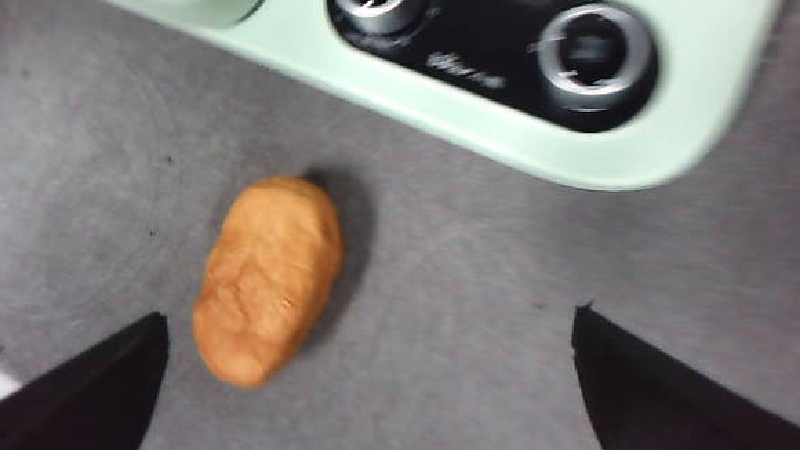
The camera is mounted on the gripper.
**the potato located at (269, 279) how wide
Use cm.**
5.6 cm

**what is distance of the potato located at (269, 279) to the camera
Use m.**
0.264 m

